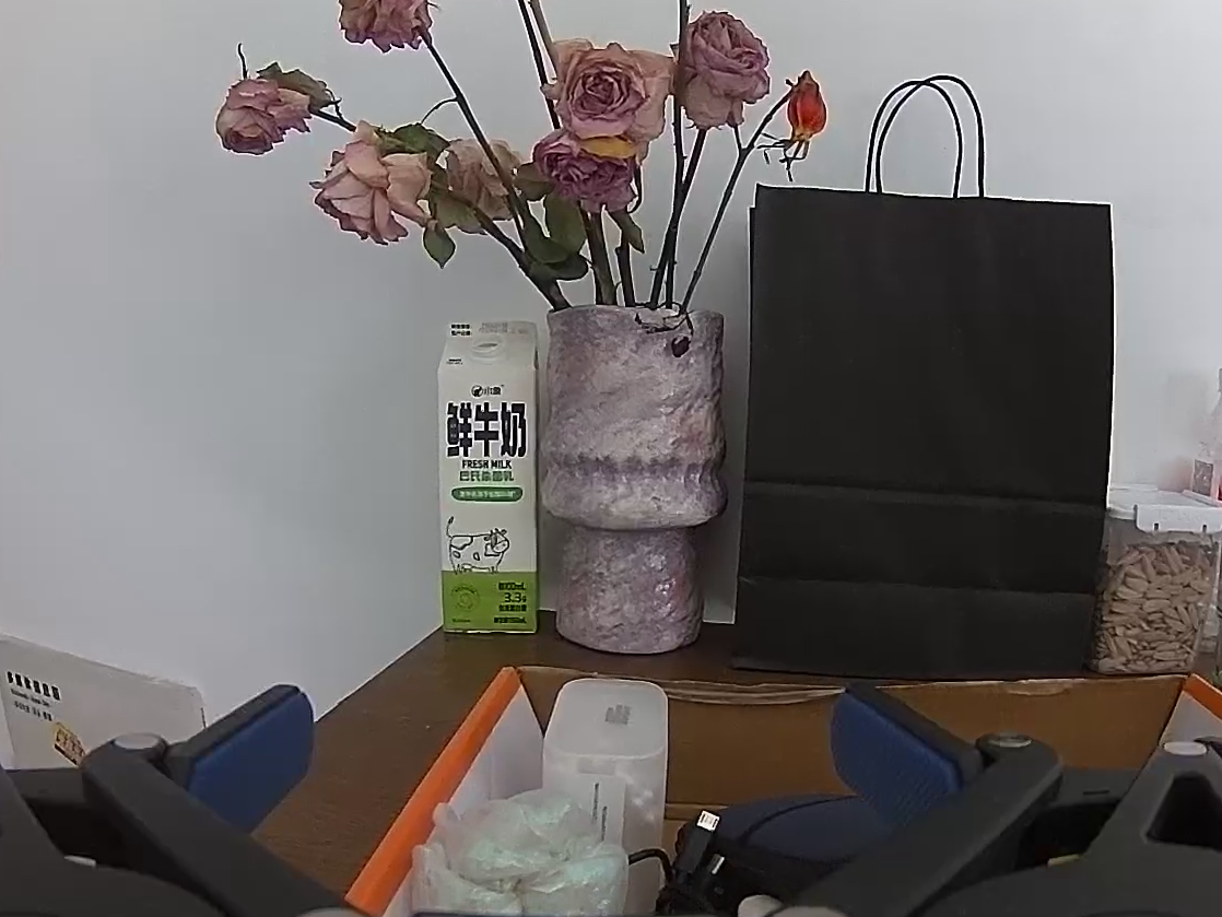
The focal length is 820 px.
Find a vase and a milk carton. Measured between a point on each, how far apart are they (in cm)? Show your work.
Vase: at (632, 462), depth ≈ 54.4 cm
Milk carton: at (492, 359), depth ≈ 59.6 cm
Gap across the image ≈ 12.6 cm
Depth gap = 59.6 - 54.4 = 5.2 cm
Total distance = sqrt(gap across the image^2 + depth gap^2) = sqrt(12.6^2 + 5.2^2) = 13.6 cm
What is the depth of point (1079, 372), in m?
0.460
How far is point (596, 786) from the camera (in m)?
0.253
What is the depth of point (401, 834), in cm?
21.9
